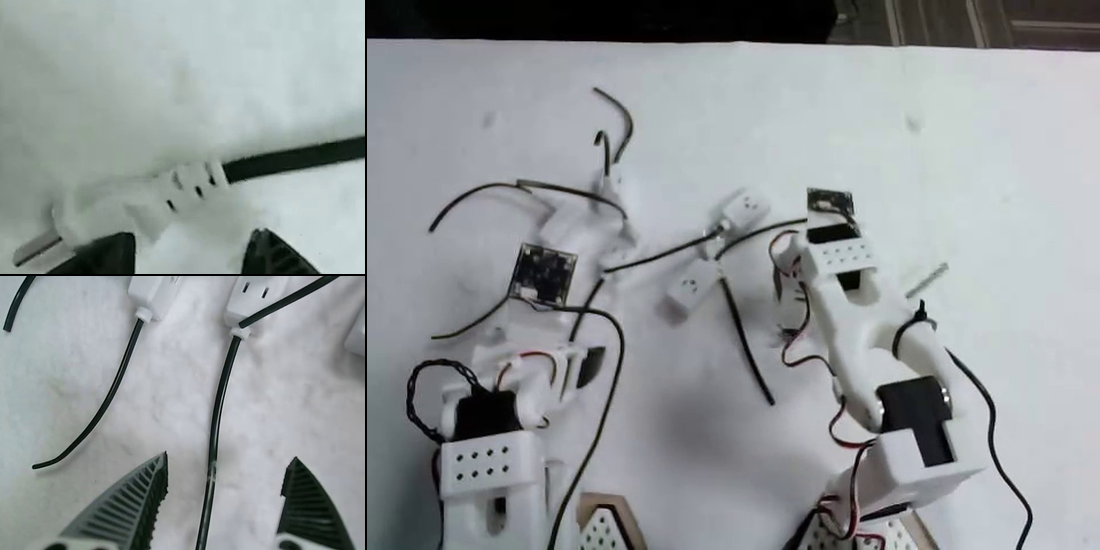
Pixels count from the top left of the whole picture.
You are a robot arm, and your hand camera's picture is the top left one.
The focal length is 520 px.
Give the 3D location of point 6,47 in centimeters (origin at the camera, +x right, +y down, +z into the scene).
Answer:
(-3.4, -1.7, 10.2)

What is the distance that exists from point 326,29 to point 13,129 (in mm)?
66

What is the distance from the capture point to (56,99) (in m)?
0.107

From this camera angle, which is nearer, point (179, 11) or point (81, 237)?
point (179, 11)

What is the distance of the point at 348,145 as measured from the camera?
0.114m

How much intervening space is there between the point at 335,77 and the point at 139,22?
0.131 feet

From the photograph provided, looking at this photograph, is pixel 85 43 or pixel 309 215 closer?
pixel 85 43

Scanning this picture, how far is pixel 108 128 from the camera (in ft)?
0.363

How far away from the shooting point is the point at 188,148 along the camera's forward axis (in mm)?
113

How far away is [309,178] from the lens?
4.64 inches

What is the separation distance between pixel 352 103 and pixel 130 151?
47 millimetres

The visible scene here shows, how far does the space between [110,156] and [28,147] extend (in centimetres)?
1.8

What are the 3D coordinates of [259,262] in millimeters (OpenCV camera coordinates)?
(17, 28, 116)

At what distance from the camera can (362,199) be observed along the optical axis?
12.1 centimetres

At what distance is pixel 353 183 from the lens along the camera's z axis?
119 millimetres

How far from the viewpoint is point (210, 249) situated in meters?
0.126
